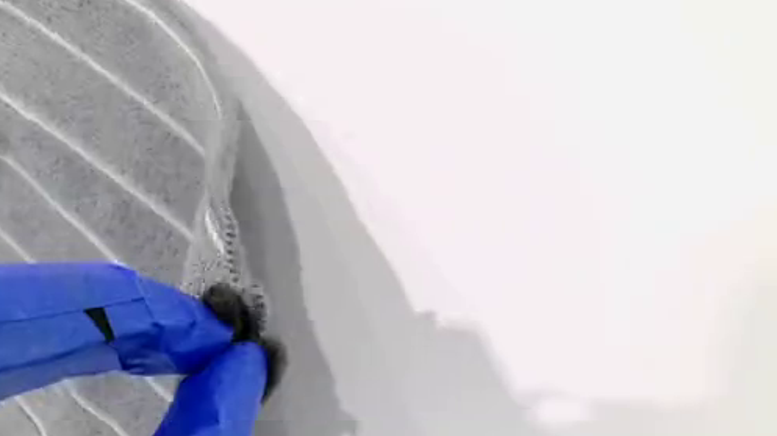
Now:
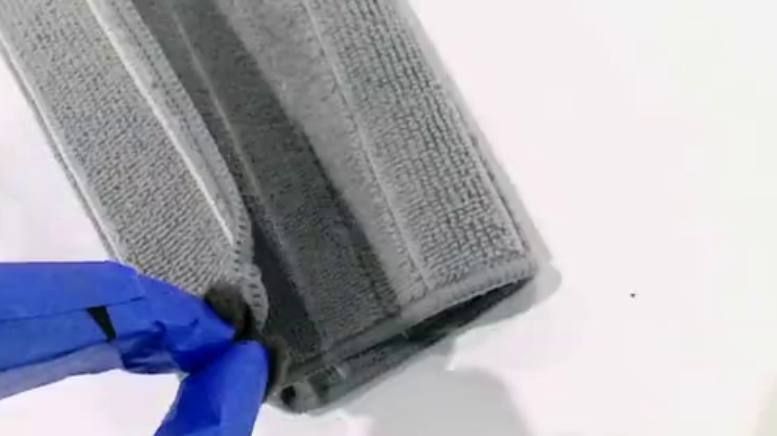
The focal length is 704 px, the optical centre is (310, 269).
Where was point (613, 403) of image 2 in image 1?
out of view
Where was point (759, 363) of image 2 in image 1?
out of view
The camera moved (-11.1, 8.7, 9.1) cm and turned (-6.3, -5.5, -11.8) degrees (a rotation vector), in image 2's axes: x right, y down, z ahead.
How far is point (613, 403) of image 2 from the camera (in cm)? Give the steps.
In image 1: out of view, so can't triangulate
Depth by eye ≈ 16.7 cm
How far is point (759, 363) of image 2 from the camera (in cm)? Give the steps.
In image 1: out of view, so can't triangulate
Depth by eye ≈ 14.8 cm
